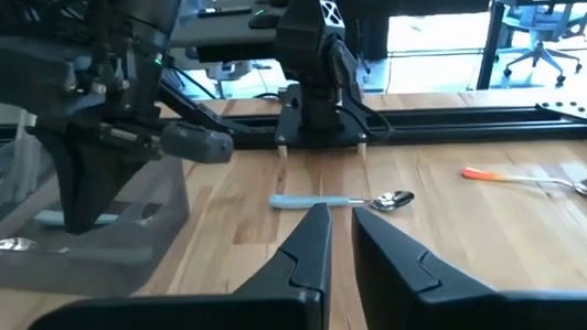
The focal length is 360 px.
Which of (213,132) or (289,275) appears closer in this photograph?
(289,275)

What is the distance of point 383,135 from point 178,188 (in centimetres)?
27.6

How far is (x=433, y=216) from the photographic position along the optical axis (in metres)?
0.367

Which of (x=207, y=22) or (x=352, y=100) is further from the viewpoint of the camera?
(x=207, y=22)

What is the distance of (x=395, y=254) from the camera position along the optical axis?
0.237 feet

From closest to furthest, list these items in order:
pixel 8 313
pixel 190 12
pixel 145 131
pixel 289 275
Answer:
pixel 289 275
pixel 145 131
pixel 8 313
pixel 190 12

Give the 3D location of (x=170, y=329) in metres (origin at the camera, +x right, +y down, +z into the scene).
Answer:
(-0.012, 0.016, 0.036)

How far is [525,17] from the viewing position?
285.9cm

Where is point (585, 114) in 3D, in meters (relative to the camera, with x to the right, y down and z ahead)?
(0.413, -0.072, 0.478)

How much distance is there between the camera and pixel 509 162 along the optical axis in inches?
17.19

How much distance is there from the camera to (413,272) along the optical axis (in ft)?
0.213

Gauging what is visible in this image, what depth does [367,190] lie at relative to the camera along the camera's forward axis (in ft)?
1.358

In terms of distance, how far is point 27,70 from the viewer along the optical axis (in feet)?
0.630

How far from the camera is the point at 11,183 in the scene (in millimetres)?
436

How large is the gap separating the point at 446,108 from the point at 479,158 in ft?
0.397

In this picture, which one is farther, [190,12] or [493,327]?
[190,12]

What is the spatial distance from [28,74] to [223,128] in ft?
1.026

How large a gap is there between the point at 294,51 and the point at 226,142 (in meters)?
0.199

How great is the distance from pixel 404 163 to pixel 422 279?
0.410 m

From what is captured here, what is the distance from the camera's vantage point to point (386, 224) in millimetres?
89

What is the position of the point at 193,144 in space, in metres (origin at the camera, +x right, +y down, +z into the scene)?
(-0.063, -0.013, 0.231)

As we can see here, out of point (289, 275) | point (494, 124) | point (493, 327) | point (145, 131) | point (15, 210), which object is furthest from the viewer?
point (494, 124)

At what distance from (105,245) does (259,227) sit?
0.458ft
